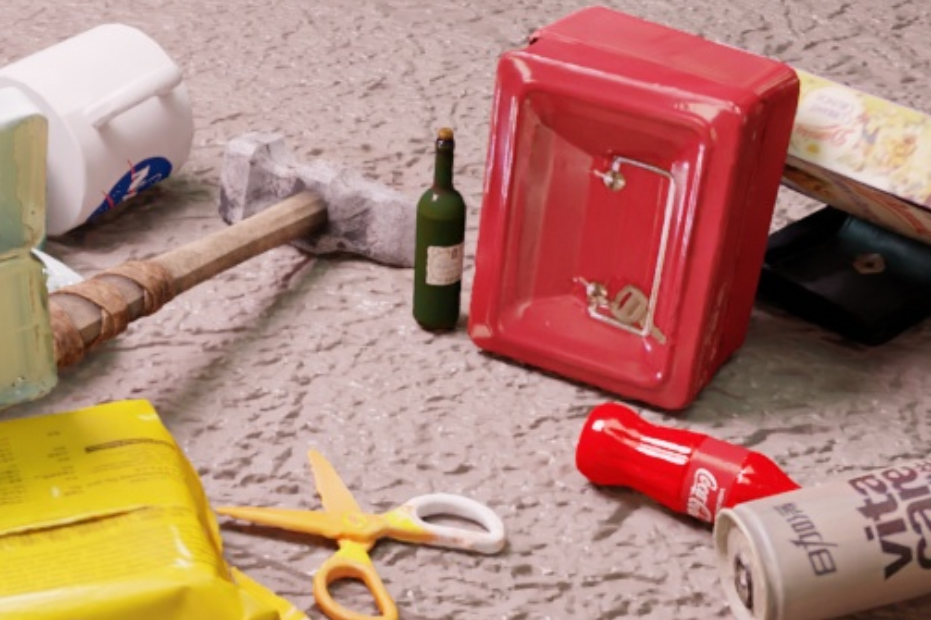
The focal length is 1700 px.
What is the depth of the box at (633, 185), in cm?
81.2
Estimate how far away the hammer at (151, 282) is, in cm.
81.6
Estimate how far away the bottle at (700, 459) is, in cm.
73.7
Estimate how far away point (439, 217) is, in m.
0.828
